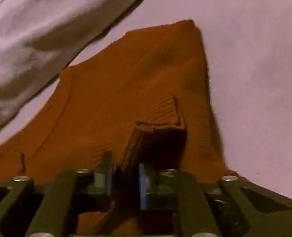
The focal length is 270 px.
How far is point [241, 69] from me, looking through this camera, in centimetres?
19.2 cm
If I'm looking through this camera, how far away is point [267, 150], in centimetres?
15.3 cm
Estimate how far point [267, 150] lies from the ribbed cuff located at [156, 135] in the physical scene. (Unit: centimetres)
6.8 cm
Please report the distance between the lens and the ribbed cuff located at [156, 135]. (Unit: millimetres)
142 mm
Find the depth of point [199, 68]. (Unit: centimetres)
20.9 cm
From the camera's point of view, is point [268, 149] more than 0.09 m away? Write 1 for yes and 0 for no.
1
